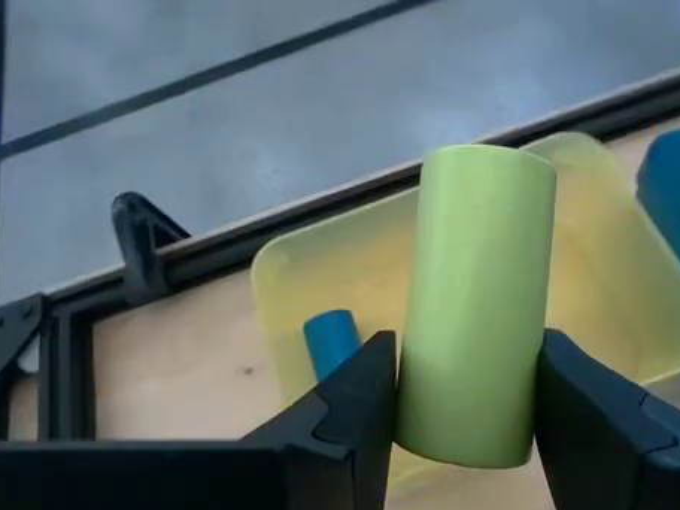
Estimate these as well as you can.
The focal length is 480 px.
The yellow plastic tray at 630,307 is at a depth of 10.3 in.
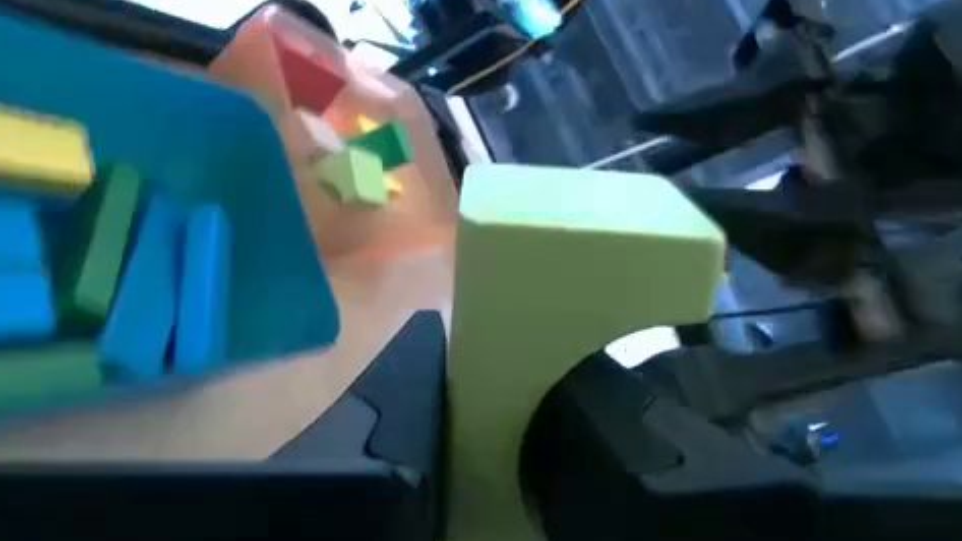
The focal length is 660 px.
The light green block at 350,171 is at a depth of 13.3 in.
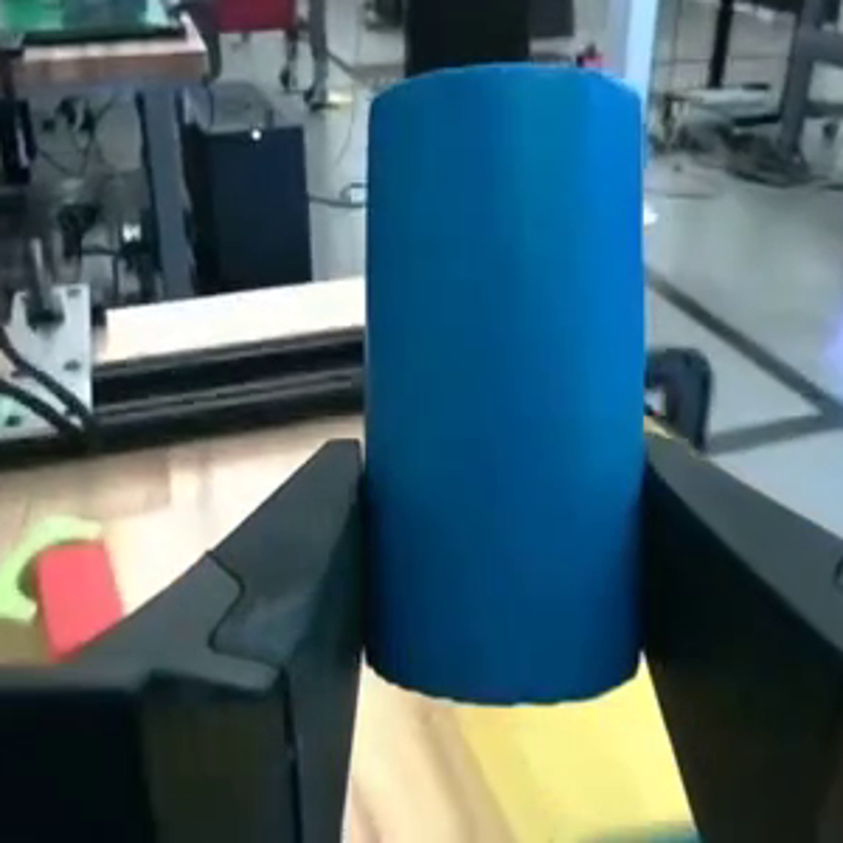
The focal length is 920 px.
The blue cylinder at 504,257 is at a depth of 3.4 in.
